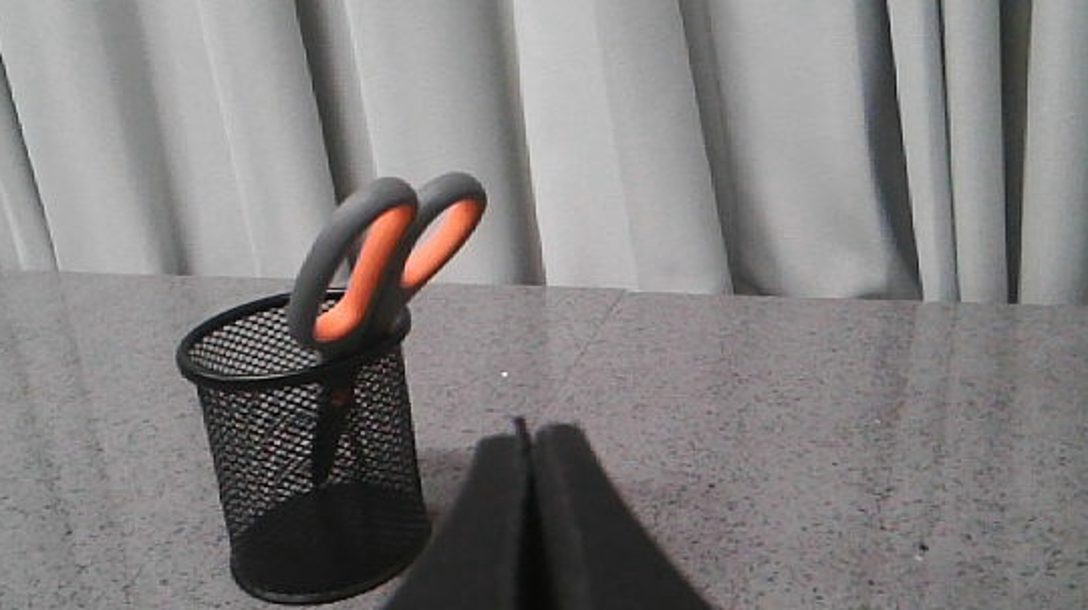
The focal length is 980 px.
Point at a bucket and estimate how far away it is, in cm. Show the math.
Position in the image: (309, 449)
Opposite edges: (213, 457), (414, 437)
Apparent size = √((414 - 213)² + (457 - 437)²) = 202 px
Real size ≈ 7.5 cm
Depth = focal length × real size / apparent size = 980 × 7.5 / 202 = 36.4 cm
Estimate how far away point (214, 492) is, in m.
0.461
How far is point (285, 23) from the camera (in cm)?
69.9
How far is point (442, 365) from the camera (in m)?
0.575
